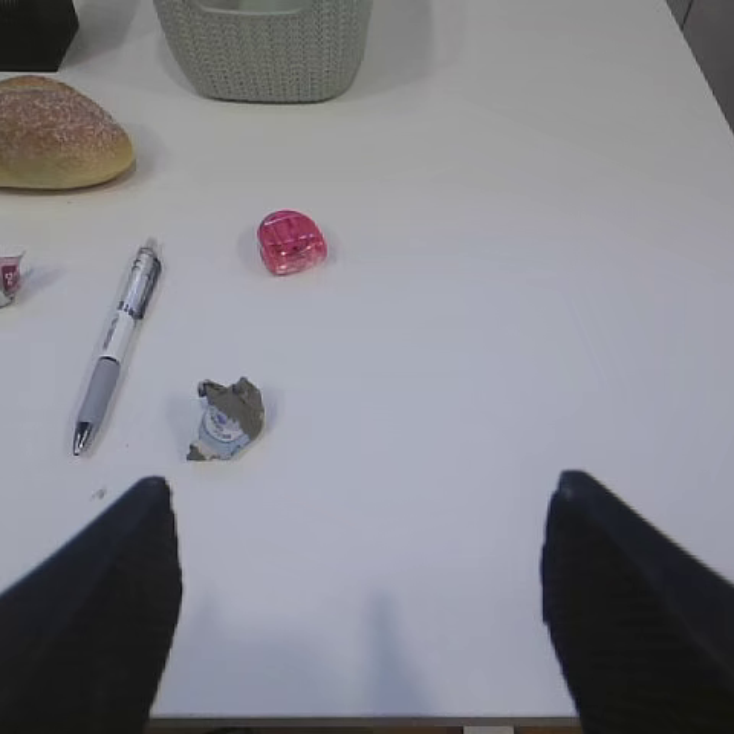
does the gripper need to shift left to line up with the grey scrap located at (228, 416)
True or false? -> True.
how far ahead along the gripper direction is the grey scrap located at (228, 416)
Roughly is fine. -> 22 centimetres.
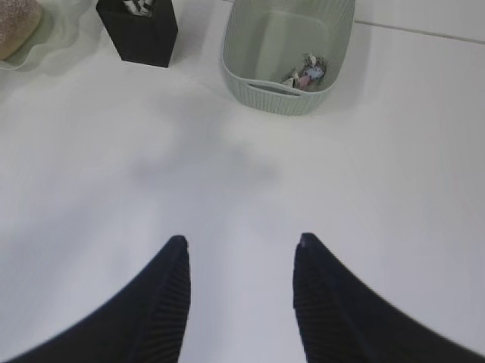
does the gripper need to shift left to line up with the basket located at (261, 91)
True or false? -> False.
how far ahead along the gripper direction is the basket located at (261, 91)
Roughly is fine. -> 36 centimetres.
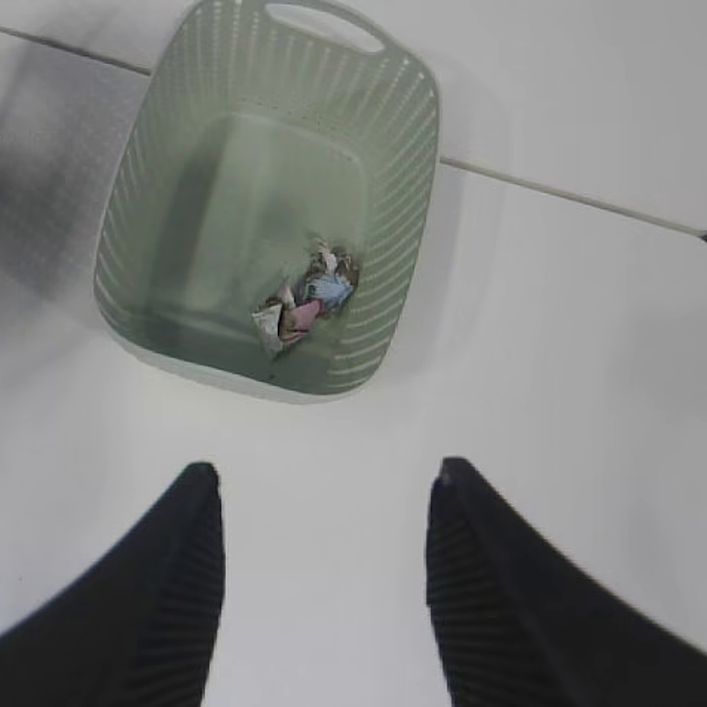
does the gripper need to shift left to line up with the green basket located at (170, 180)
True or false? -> True.
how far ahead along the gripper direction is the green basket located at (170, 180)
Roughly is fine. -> 35 centimetres.
